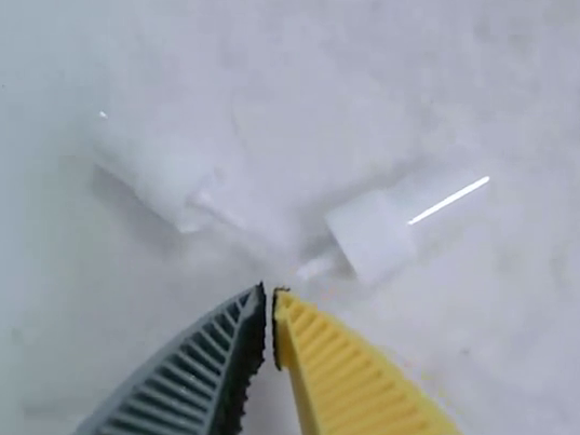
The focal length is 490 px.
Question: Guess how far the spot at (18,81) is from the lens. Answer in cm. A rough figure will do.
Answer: 20 cm.

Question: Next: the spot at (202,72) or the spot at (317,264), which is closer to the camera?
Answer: The spot at (317,264).

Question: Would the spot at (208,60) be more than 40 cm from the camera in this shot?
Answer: No.

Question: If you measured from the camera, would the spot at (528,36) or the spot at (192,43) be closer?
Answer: The spot at (528,36).

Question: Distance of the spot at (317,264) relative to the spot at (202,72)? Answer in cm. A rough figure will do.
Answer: 8 cm.

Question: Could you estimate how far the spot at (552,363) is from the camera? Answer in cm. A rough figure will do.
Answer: 13 cm.

